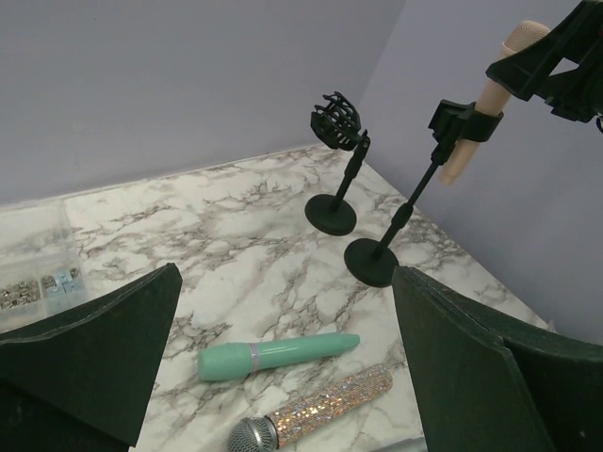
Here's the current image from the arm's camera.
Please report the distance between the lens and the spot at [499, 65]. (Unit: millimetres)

437 mm

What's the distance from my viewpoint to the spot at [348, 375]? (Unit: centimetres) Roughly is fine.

53 cm

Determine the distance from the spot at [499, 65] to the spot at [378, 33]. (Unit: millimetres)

457 mm

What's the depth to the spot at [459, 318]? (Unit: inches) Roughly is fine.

4 in

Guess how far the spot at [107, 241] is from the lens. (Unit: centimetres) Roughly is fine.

56 cm

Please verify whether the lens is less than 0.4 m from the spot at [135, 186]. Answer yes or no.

no

